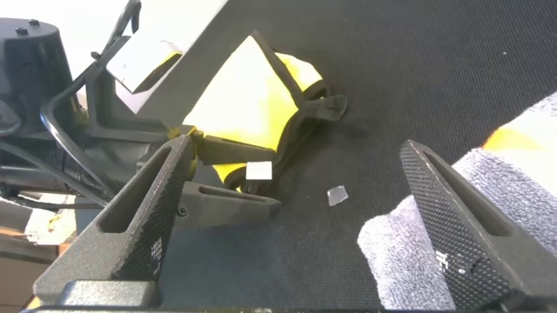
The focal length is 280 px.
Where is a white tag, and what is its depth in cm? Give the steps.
Location: (258, 169)
Opposite edges: (246, 170), (271, 170)
Apparent span = 271 - 246 = 25 px
Physical span ~ 2.5 cm
Depth = focal length * physical span / apparent span = 280 * 2.5 / 25 = 28.0 cm
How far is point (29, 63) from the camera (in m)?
0.16
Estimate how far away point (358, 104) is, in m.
0.27
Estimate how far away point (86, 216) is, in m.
0.48
